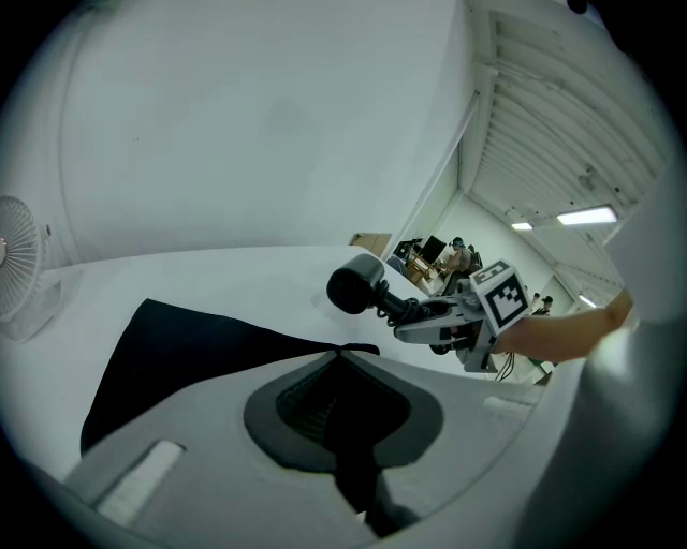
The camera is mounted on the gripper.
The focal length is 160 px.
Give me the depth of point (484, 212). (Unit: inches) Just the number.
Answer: 118.7
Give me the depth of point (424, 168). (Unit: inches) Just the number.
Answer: 39.9
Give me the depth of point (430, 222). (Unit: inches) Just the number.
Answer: 123.4
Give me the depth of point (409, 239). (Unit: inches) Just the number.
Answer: 108.7
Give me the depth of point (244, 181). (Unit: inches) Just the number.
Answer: 13.1
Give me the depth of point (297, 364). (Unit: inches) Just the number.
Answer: 3.5
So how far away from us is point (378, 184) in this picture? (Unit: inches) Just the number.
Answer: 29.9
